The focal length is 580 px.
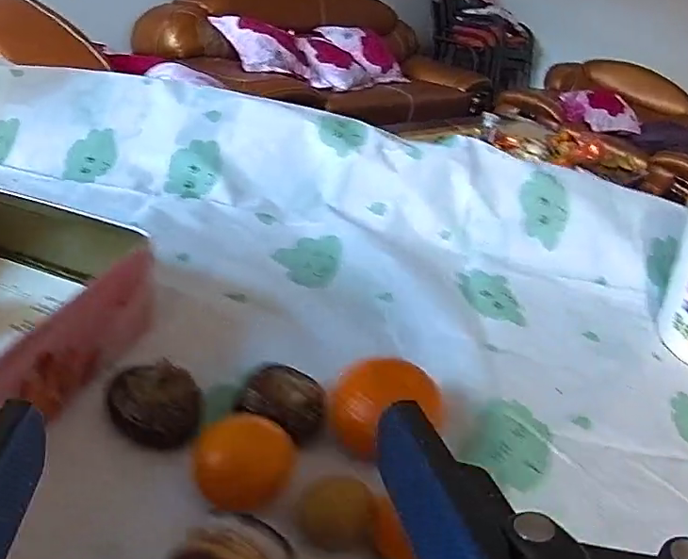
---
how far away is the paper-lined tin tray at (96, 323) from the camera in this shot 9.0 inches
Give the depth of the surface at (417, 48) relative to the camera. 148.2 inches
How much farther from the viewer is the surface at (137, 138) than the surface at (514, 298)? 2.7 inches
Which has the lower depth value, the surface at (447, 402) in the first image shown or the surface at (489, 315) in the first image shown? the surface at (447, 402) in the first image shown
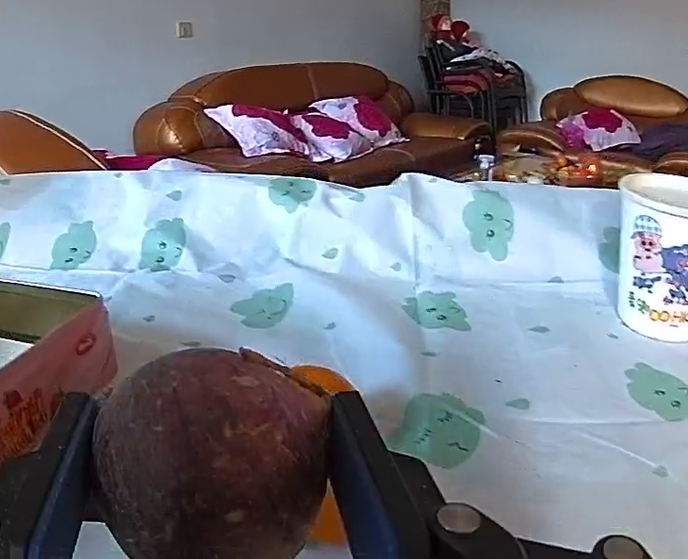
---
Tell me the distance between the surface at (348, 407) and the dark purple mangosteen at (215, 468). 1.1 inches
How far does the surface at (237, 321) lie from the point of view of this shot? 15.3 inches
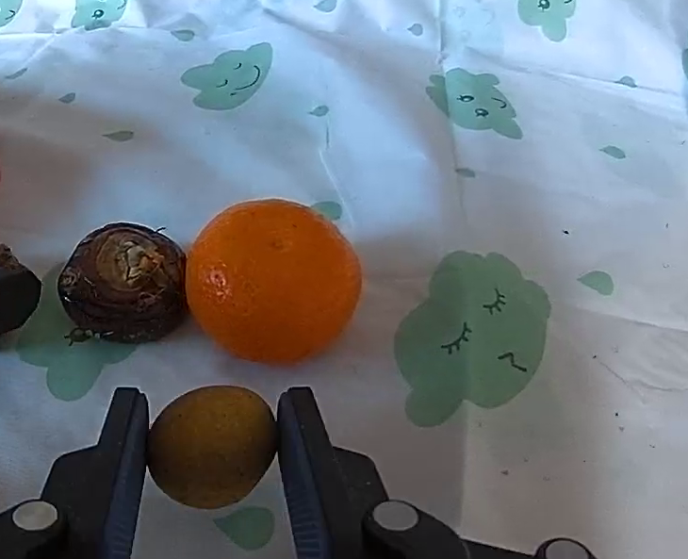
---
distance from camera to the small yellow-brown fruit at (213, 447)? 4.2 inches
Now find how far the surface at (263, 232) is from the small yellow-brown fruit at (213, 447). 2.4 inches
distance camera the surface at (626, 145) 10.2 inches
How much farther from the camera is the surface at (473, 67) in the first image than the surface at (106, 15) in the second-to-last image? 54.7 inches
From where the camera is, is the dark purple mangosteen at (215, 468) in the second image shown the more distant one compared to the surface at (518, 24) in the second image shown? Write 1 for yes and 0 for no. 0
